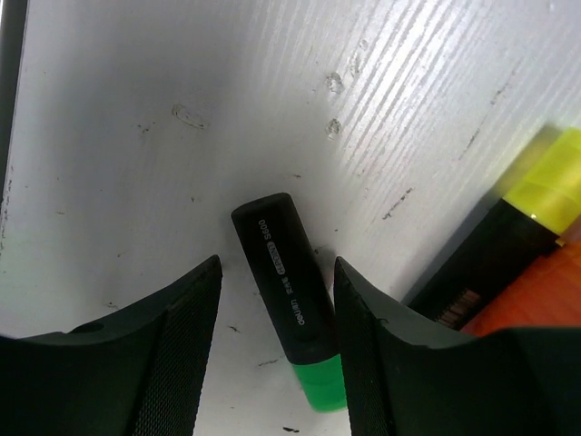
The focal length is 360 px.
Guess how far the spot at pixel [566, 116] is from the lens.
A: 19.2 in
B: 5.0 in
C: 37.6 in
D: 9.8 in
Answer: B
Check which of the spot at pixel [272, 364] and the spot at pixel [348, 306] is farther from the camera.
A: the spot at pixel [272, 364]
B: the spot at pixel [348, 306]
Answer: A
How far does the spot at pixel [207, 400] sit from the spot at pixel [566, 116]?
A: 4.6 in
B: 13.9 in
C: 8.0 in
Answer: C
